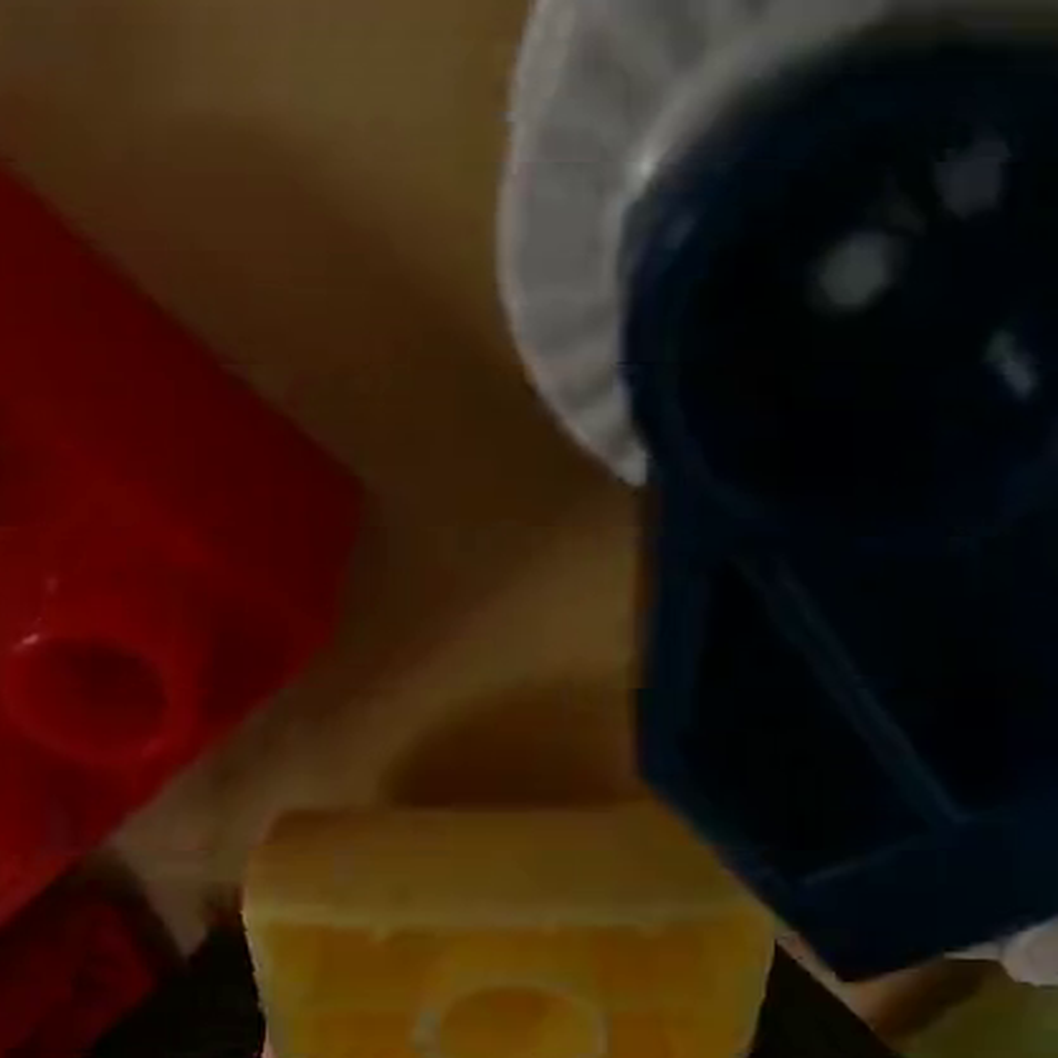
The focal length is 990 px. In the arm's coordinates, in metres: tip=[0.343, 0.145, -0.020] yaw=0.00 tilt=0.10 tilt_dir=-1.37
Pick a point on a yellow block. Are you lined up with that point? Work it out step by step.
Yellow block: pixel (515, 1016)
Where the gripper would land: (477, 975)
Offset right in the image ≈ 0.003 m
Offset up in the image ≈ 0.019 m (measured in the arm's xy plane; from this camera angle, the point appears below the landing spot)
Image right, in the arm's axes = (cos(yaw), sin(yaw)) = (cos(0.00), sin(0.00)) = (1.000, 0.000)
Image up, in the arm's axes = (-sin(yaw), cos(yaw)) = (0.000, 1.000)
Move = offset right · image right + offset up · image up = 0.003 · (1.000, 0.000) + 0.019 · (0.000, 1.000) = (0.003, 0.019) m
Goal = tip + move = (0.343, 0.145) + (0.003, 0.019) = (0.346, 0.164) m
Distance to move = √(0.003² + 0.019²) = 0.019 m
Lined up (within 0.02 m)? 0.019 < 0.02, so yes
